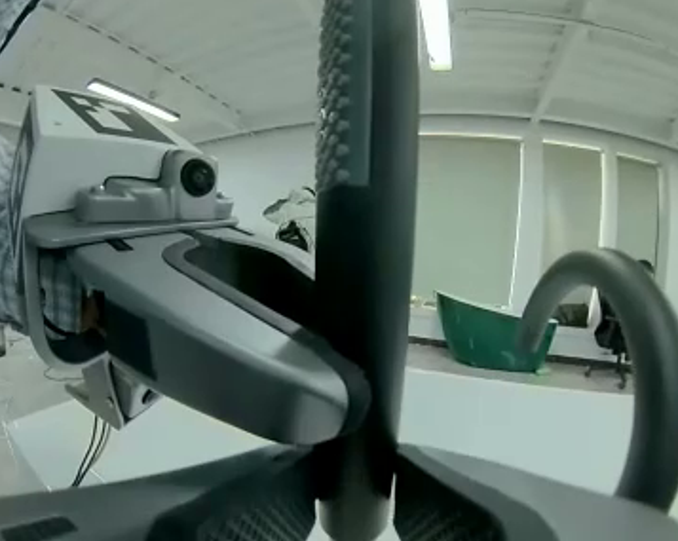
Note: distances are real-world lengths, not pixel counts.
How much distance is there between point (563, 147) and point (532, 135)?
375 mm

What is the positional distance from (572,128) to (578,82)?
2.021 feet

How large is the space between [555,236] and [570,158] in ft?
3.064

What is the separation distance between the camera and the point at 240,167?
443.9 centimetres

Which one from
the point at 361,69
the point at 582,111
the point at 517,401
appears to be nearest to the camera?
the point at 361,69

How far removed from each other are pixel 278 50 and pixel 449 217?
2766 millimetres

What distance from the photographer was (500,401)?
0.663 metres

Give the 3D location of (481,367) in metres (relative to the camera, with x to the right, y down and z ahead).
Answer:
(1.403, 0.933, 2.526)

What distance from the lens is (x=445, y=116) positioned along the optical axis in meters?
3.239

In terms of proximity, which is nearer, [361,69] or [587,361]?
[361,69]

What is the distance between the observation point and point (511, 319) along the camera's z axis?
235.4cm

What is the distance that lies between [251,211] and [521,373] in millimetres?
4132

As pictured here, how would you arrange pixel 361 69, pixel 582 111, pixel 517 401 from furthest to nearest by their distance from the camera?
1. pixel 582 111
2. pixel 517 401
3. pixel 361 69

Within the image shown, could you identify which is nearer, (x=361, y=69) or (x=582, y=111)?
(x=361, y=69)

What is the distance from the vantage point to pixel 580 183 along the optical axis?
263.5 centimetres

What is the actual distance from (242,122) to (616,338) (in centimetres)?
581.8

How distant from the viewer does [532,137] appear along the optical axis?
2.834 metres

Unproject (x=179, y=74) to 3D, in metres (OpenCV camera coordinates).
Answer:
(-2.176, -2.727, 3.340)

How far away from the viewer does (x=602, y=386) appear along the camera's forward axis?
207.7cm

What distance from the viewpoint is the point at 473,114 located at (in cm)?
310.4

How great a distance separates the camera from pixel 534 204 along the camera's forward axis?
2.871m

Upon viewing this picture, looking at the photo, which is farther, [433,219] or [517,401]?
[433,219]

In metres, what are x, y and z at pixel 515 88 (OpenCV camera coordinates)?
(1.946, -2.107, 2.684)
